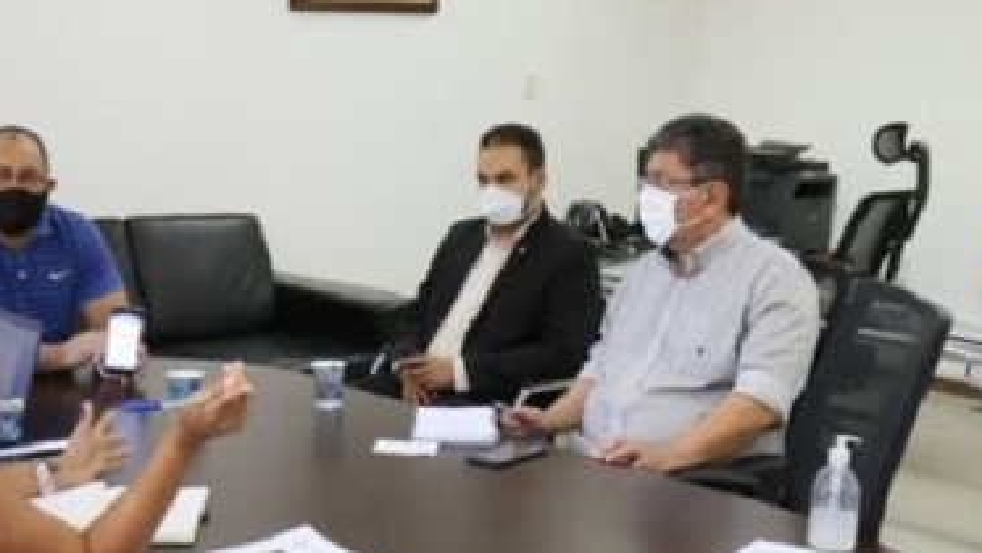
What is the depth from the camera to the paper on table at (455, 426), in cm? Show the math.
Edge pixels: (411, 427), (498, 428)
Real size across the view: about 16.4 cm
Size in the image = sqrt((498 - 411)^2 + (428 - 427)^2) = 87 px
Focal length: about 1410 px
Distance = focal length * real size / size in the image = 1410 * 16.4 / 87 = 265.8 cm
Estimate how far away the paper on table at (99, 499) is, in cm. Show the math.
Edge pixels: (38, 505), (208, 508)
Real size across the view: about 25.8 cm
Size in the image = sqrt((208 - 38)^2 + (508 - 505)^2) = 170 px
Distance = focal length * real size / size in the image = 1410 * 25.8 / 170 = 214.0 cm
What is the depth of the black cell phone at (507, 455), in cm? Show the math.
Edge pixels: (470, 466), (546, 443)
Real size across the view: about 13.9 cm
Size in the image = sqrt((546 - 470)^2 + (466 - 443)^2) = 79 px
Distance = focal length * real size / size in the image = 1410 * 13.9 / 79 = 248.1 cm
